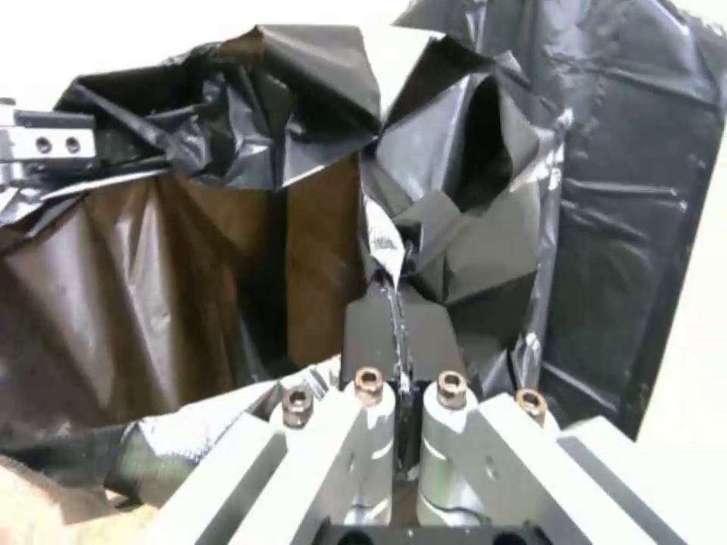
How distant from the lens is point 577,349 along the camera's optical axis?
0.31 m

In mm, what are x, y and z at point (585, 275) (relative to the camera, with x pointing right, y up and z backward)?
(178, -1, -295)

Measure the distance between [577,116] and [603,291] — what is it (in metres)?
0.10

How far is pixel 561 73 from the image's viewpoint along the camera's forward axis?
28.6 cm

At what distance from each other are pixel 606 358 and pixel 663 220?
8.9cm

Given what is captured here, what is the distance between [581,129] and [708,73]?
0.247 feet

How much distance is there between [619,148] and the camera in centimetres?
27.2

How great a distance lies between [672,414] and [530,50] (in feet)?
0.93

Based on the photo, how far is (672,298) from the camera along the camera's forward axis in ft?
0.89

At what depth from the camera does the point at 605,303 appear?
29.1 cm

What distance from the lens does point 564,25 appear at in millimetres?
282

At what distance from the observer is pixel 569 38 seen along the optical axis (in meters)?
0.28

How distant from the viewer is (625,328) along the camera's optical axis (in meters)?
0.29

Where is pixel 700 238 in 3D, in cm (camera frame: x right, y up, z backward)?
(27.7, 2.2, -30.0)

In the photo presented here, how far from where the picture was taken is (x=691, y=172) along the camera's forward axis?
25.4cm

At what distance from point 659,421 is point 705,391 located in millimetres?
42

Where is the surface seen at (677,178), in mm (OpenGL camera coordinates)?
(222, 51, -258)

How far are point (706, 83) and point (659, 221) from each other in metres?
0.07
